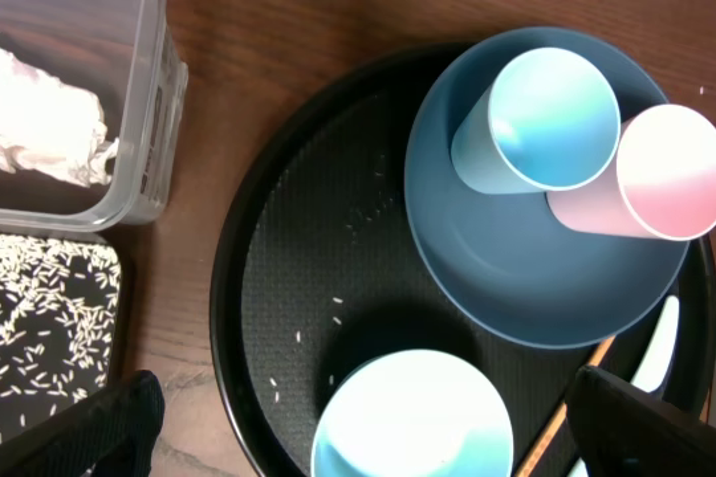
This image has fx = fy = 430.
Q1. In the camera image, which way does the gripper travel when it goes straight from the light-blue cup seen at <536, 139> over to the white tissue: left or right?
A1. left

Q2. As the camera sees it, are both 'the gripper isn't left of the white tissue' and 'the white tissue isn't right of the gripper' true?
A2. yes

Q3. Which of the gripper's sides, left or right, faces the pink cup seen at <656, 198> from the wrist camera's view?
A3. right

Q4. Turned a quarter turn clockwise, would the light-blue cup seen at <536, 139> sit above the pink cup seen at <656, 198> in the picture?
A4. yes

